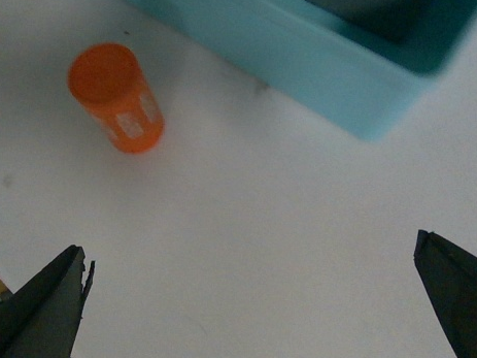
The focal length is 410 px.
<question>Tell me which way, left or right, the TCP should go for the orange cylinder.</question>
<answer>Left.</answer>
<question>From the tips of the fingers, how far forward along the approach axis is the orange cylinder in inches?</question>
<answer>6.2 inches.</answer>
